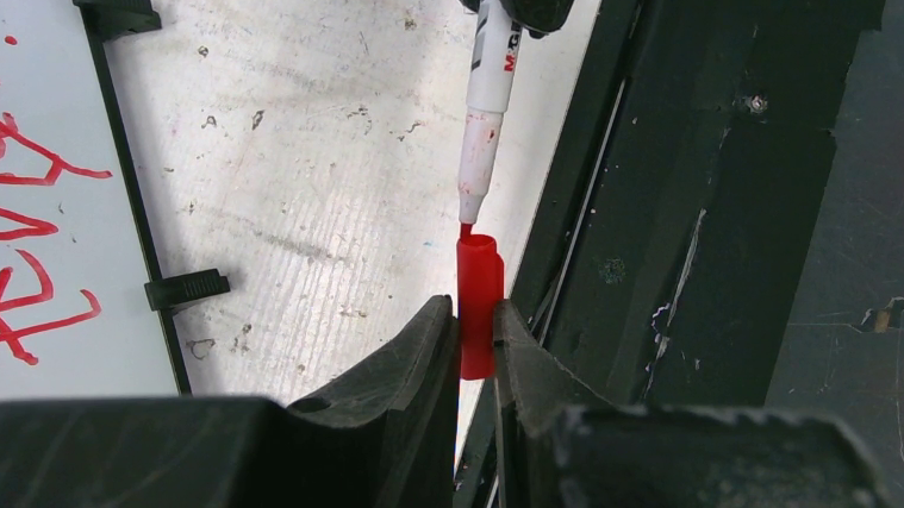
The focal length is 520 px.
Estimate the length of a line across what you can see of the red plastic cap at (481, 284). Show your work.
Actual size ≈ 4.2 cm
Opposite edges: (481, 234), (481, 378)
Size in pixels = 378 − 234 = 144 px
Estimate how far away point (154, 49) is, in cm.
26.3
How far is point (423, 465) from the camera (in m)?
0.081
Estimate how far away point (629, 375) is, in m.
0.288
